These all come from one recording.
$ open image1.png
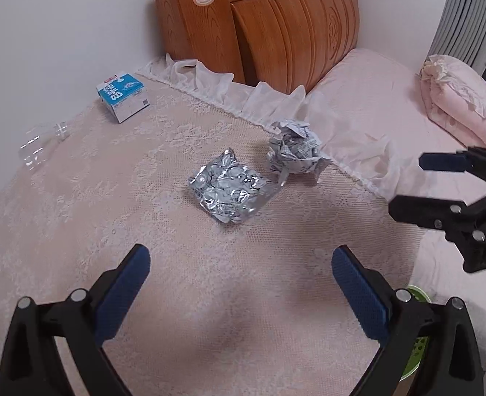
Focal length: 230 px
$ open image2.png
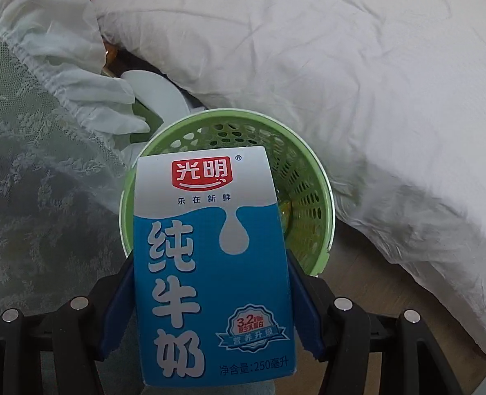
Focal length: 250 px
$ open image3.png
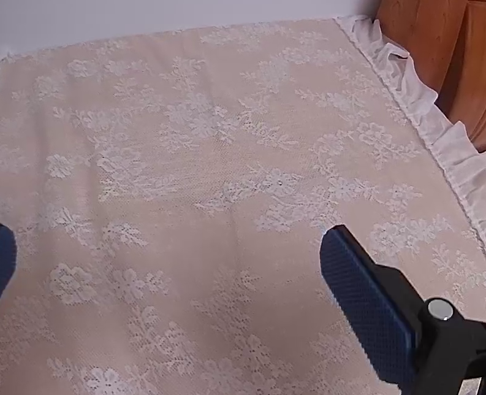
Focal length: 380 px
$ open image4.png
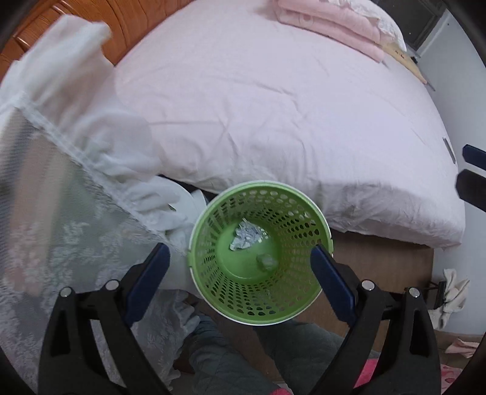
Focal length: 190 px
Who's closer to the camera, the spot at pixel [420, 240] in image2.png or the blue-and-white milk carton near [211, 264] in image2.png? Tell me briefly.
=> The blue-and-white milk carton near [211, 264] in image2.png.
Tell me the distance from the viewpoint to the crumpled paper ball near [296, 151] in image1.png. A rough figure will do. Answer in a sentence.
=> I'd estimate 21 cm.
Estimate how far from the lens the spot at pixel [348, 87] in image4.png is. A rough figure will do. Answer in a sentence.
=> Its depth is about 48 cm.
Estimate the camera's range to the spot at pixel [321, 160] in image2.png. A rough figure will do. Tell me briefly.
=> Depth: 35 cm.
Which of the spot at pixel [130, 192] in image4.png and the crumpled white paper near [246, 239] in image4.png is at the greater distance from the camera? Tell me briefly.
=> the crumpled white paper near [246, 239] in image4.png
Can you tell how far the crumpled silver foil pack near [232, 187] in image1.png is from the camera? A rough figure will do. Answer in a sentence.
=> That's 24 cm.
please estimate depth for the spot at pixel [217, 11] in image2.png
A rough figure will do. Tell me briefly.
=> Roughly 37 cm from the viewpoint.
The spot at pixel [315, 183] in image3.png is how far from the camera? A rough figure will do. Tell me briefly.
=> About 41 cm.
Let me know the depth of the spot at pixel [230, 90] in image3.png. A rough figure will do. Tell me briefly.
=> Roughly 46 cm.
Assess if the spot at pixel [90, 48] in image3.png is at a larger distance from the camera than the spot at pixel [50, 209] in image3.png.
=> Yes
